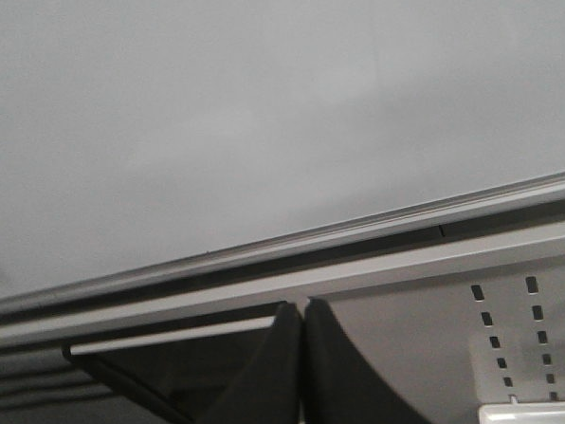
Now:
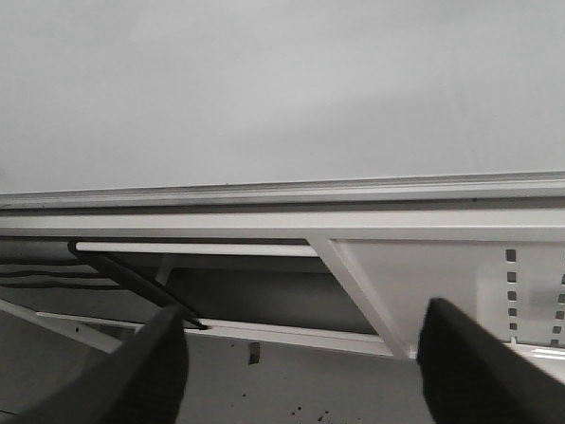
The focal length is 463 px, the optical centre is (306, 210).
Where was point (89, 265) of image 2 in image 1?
[82, 369]
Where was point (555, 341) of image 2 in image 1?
[554, 393]
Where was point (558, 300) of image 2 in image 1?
[539, 340]
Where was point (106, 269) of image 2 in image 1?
[99, 374]
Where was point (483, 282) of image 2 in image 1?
[463, 329]
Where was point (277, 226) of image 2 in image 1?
[257, 291]
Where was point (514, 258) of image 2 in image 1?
[481, 295]
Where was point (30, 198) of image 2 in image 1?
[26, 297]
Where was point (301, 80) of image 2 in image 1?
[255, 141]
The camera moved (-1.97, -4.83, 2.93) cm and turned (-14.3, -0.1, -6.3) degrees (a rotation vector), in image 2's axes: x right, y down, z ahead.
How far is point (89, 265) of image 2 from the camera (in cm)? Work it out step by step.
In image 1: (82, 369)
Lens distortion: small
Without the rotation = (82, 369) rotated by (14.3, 0.1, 6.3) degrees = (84, 224)
Disparity in y = 224 - 265 = -41 px
Pixels from centre = 224 - 210 = 14 px
Depth = (focal length × move down - pixels from centre × move ahead) / disparity = (463 × (-4.83) - 14 × 2.93) / (-41) = (-2236.29 - 41.02) / (-41) = -2277.31 / (-41) = 55.5 cm
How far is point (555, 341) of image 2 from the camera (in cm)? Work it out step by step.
In image 1: (554, 393)
Lens distortion: small
Without the rotation = (554, 393) rotated by (14.3, 0.1, 6.3) degrees = (524, 293)
Disparity in y = 293 - 341 = -48 px
Pixels from centre = 293 - 210 = 83 px
Depth = (focal length × move down - pixels from centre × move ahead) / disparity = (463 × (-4.83) - 83 × 2.93) / (-48) = (-2236.29 - 243.19) / (-48) = -2479.48 / (-48) = 51.7 cm
